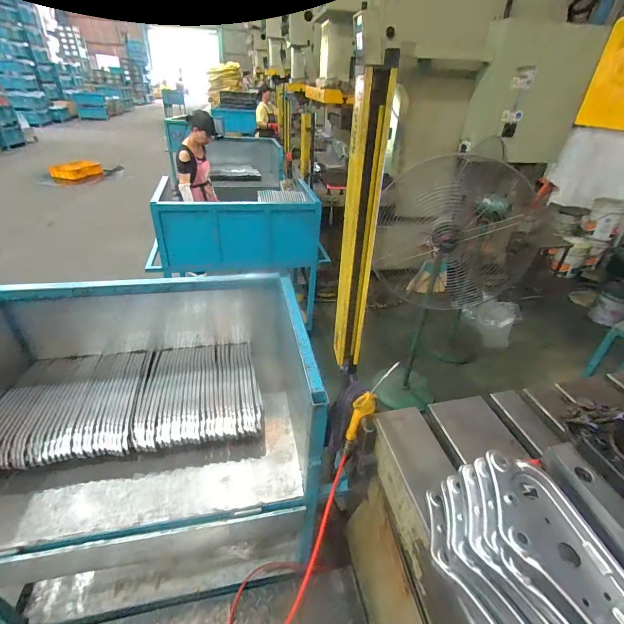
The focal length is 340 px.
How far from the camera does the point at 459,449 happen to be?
70.4 centimetres

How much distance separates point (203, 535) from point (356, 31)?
251.1 centimetres

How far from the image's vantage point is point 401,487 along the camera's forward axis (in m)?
0.672

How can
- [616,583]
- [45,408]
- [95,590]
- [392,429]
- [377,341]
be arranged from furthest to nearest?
[377,341] → [95,590] → [45,408] → [392,429] → [616,583]

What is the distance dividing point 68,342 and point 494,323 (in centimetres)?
250.6

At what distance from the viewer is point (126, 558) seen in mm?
1174

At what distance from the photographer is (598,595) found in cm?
37.9

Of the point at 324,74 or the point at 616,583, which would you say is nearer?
the point at 616,583

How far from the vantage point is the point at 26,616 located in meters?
1.064

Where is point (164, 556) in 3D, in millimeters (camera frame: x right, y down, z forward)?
(-516, 854, 1191)

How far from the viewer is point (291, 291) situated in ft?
3.557

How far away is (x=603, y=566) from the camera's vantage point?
0.395 m

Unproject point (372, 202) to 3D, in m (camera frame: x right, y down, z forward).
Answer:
(0.105, -0.189, 0.587)

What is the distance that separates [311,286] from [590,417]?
163.0 cm

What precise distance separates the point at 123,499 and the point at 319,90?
2604 millimetres

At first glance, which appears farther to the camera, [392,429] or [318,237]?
[318,237]

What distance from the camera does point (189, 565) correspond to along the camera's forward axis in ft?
3.873

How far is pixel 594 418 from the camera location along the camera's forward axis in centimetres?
72.5

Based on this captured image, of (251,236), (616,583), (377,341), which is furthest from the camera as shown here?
(377,341)

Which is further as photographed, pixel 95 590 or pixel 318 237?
pixel 318 237

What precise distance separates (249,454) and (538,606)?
0.777 meters

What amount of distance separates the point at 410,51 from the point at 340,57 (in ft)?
1.549

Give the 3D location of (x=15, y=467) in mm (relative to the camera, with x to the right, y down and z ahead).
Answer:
(-752, 395, 864)
